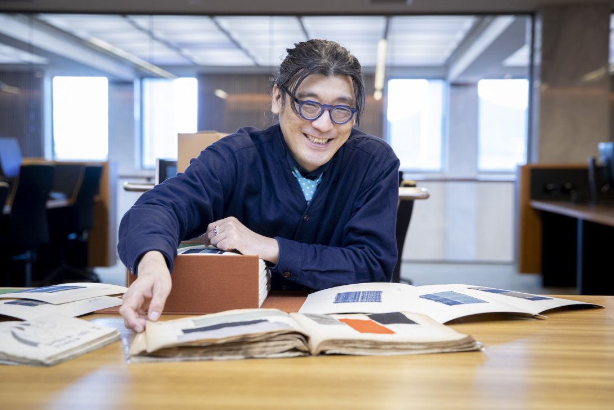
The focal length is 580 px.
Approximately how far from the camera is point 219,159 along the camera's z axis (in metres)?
1.40

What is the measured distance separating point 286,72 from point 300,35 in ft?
17.3

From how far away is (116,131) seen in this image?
6.37 metres

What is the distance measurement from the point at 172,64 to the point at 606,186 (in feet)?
14.7

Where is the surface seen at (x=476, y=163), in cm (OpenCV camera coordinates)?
(180, -44, 621)

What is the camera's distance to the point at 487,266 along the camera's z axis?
6.24 meters

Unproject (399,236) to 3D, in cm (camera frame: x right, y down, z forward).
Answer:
(42, 14, 264)

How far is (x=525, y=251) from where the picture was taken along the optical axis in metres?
5.49

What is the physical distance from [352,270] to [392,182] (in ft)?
0.91

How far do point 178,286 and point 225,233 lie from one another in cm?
22

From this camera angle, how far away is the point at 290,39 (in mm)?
6414

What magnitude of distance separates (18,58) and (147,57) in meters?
1.41

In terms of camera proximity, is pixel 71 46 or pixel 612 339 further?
pixel 71 46

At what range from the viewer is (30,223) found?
391cm

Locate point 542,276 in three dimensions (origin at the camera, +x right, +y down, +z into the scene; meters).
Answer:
(2.16, 0.66, 5.35)

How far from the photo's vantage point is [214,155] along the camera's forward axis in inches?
55.4

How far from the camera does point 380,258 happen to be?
51.3 inches

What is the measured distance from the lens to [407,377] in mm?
683

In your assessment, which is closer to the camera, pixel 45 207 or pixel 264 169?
pixel 264 169

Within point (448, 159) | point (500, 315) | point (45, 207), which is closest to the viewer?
point (500, 315)

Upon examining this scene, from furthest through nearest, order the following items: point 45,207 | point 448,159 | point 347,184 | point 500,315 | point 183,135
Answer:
point 448,159
point 45,207
point 183,135
point 347,184
point 500,315

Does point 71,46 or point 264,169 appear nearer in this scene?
point 264,169

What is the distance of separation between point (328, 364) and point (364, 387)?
0.29 feet
